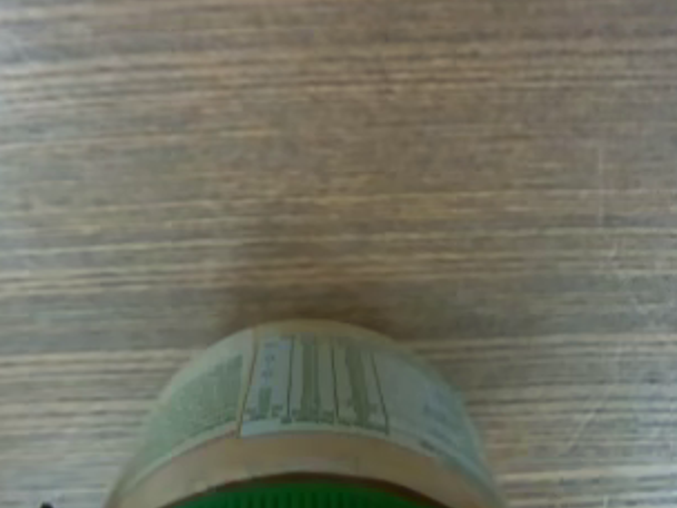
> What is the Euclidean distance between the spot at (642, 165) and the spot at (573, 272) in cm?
about 2.7 cm
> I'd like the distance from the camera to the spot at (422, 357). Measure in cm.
about 16.7 cm
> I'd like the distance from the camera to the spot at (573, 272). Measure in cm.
about 16.3 cm
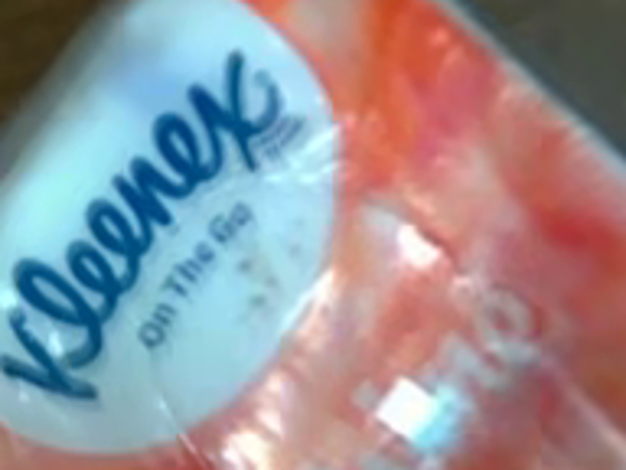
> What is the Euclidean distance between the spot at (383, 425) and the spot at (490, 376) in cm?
about 1.0 cm
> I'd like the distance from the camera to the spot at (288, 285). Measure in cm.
about 8.2 cm
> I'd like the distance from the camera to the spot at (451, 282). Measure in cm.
about 8.7 cm
